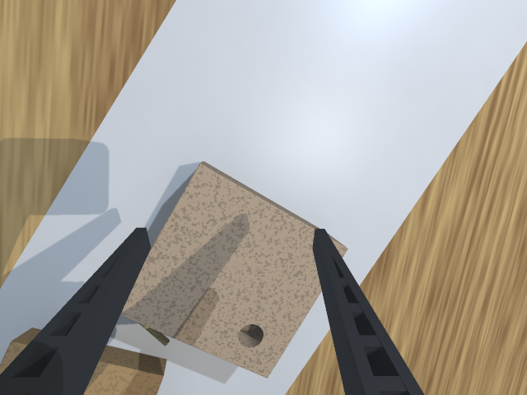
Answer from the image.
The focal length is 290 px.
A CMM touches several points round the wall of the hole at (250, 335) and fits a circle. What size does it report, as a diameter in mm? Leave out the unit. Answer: 16
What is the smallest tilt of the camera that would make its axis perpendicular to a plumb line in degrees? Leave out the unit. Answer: 78
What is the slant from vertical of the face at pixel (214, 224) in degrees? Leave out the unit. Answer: 90
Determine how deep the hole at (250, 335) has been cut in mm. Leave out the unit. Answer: 17
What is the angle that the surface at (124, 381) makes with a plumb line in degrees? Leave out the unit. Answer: 76
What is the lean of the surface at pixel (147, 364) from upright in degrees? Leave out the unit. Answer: 14
